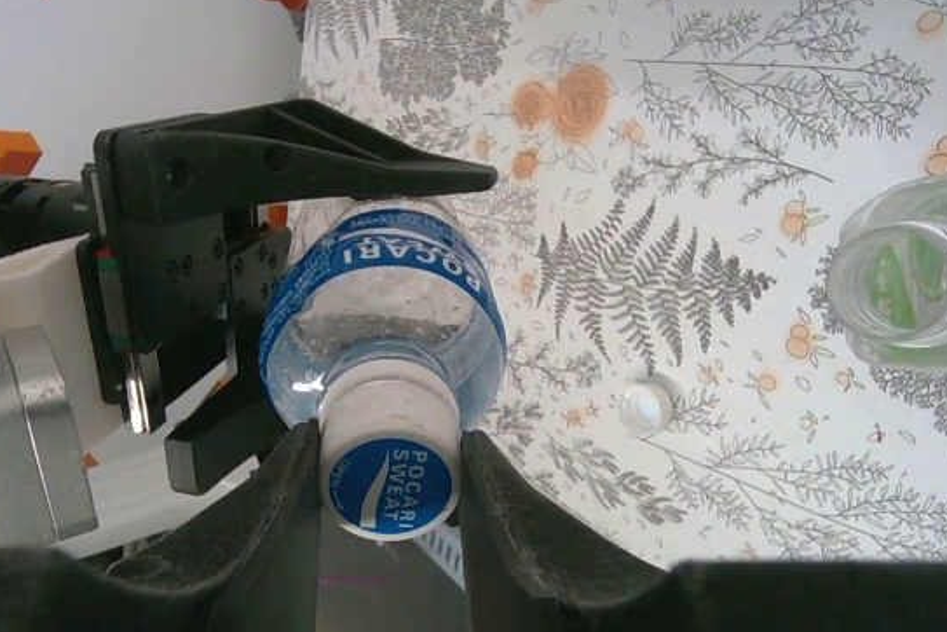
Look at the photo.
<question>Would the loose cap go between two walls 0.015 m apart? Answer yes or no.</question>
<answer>No</answer>
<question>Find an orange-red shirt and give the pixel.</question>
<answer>Not found</answer>
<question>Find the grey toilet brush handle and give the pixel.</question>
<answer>Can't see any grey toilet brush handle</answer>
